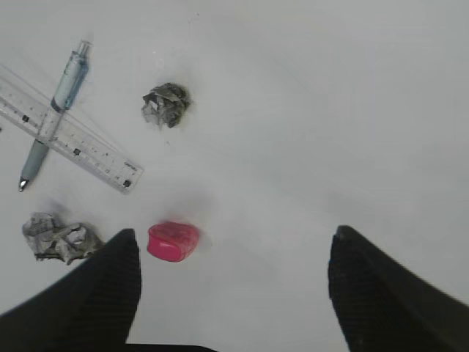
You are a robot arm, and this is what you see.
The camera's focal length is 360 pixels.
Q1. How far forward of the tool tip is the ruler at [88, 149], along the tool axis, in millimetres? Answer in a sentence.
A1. The remaining forward travel before the fingers are even with the ruler at [88, 149] is 195 mm.

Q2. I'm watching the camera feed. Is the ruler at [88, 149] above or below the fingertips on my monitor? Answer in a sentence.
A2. In the image, the ruler at [88, 149] is above the fingertips.

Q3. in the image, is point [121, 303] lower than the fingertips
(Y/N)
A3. Y.

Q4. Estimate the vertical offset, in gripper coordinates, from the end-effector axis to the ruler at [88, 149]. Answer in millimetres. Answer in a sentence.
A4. The up/down offset of the ruler at [88, 149] from the tool axis, in the gripper's frame, is 48 mm down.

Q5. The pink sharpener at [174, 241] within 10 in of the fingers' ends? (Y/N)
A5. Y

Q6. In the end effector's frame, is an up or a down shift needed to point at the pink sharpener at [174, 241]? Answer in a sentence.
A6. In the end effector's frame, pointing straight at the pink sharpener at [174, 241] requires the gripper to move down.

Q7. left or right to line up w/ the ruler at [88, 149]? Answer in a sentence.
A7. For alignment with the ruler at [88, 149], the direction of travel is left.

